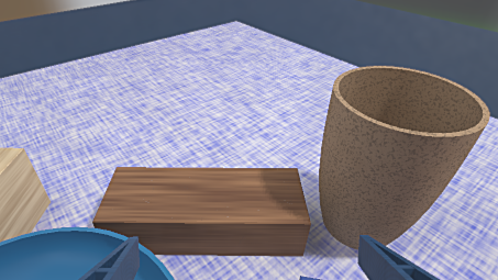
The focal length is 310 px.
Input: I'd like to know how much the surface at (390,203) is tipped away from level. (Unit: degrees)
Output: 85 deg
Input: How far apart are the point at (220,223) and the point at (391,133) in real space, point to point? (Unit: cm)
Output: 11.5 cm
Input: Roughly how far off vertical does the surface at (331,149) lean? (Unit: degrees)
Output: 2 deg
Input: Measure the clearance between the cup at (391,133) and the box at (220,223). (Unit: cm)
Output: 1.3 cm
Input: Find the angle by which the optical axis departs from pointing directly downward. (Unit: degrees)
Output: 53 deg
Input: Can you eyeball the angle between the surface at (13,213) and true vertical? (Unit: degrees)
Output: 0 deg
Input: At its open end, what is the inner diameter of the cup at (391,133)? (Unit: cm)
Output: 7.6 cm
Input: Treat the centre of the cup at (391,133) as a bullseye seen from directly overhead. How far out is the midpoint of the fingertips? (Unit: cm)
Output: 12.6 cm
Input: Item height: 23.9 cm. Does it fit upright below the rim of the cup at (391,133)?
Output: no
